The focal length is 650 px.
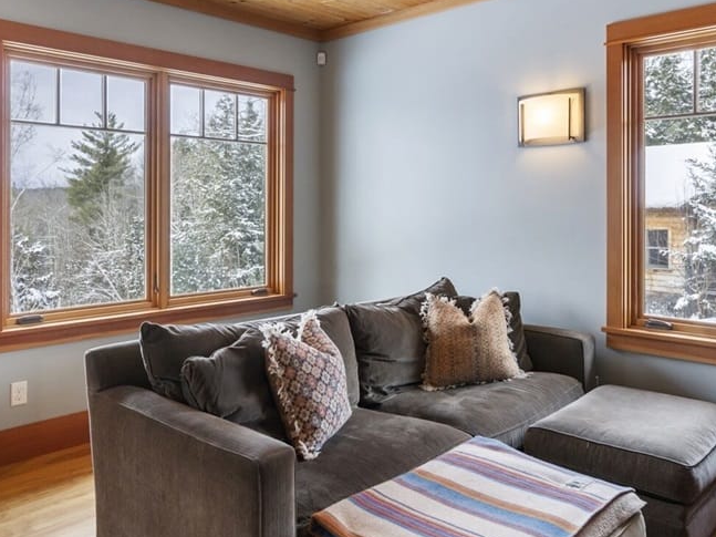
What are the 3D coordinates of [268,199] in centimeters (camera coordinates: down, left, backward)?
(-49, 62, -461)

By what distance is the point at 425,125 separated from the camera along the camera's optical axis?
163 inches

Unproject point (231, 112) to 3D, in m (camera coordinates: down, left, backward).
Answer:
(-1.04, 0.83, -4.35)

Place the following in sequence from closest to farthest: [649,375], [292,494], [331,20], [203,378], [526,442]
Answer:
[292,494] → [203,378] → [526,442] → [649,375] → [331,20]

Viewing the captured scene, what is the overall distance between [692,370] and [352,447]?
1.79m

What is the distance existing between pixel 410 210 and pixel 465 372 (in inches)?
58.1

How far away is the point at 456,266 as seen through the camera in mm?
4015

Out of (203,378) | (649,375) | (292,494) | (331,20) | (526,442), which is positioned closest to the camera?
(292,494)

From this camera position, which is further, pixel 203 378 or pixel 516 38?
pixel 516 38

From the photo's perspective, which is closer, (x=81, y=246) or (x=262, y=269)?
(x=81, y=246)

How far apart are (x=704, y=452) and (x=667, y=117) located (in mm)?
1639

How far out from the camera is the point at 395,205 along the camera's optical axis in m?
4.36

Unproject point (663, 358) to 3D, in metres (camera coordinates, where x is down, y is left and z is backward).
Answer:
(0.44, -1.50, -3.15)

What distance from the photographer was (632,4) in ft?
10.3

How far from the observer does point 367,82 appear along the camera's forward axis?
4.47 m

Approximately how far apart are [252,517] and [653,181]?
2.54 metres

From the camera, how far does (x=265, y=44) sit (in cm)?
440

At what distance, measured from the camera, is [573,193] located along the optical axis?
11.2ft

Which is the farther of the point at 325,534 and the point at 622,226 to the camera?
the point at 622,226

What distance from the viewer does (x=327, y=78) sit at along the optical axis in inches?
187

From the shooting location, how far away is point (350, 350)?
2.87 metres

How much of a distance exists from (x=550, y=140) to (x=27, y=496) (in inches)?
121

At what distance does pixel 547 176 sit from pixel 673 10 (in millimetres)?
1010
